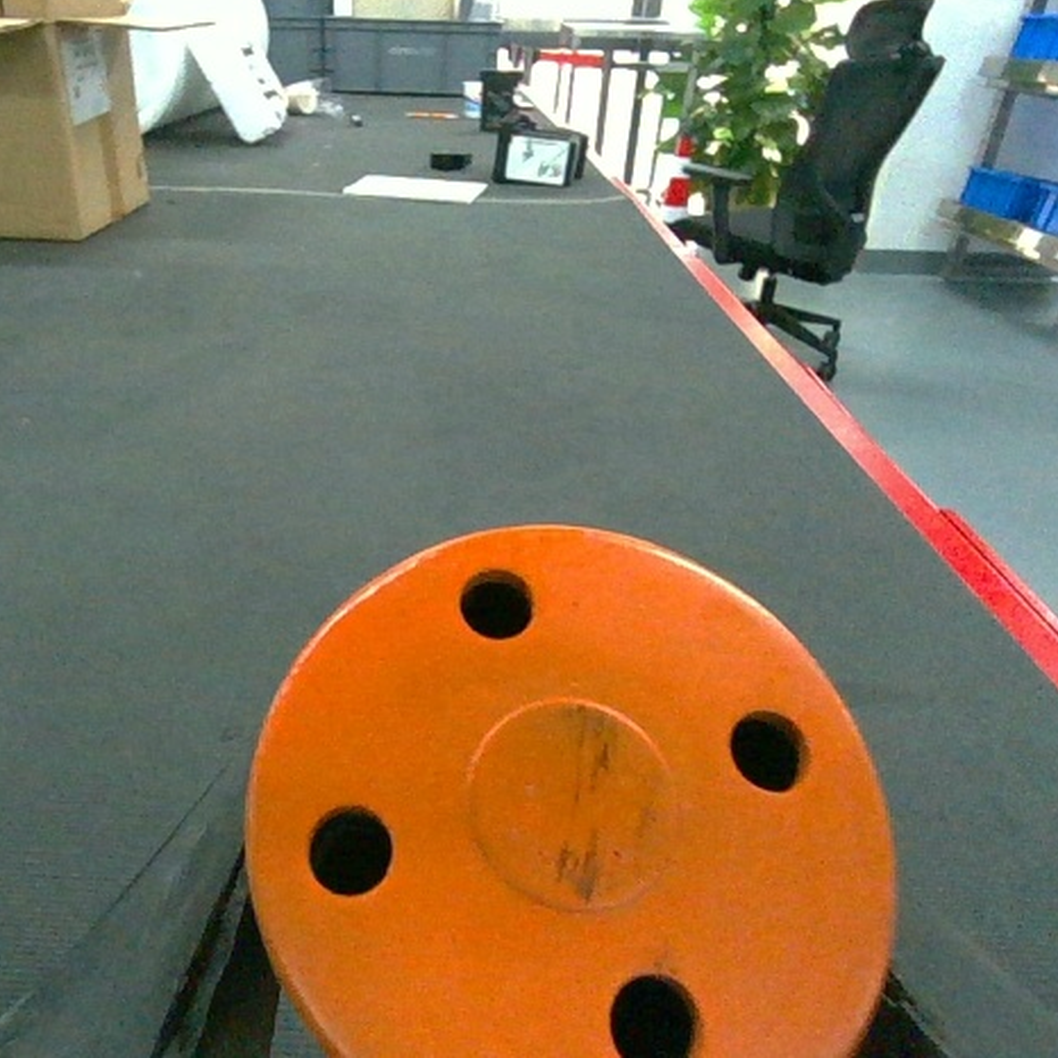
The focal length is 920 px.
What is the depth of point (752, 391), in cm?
79.9
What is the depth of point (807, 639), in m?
0.485
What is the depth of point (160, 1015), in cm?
6.1
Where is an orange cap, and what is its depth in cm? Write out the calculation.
Position in the image: (575, 798)
Opposite edges: (250, 792), (879, 792)
Apparent span = 879 - 250 = 629 px
Actual span ≈ 4.6 cm
Depth = focal length × actual span / apparent span = 920 × 4.6 / 629 = 6.7 cm
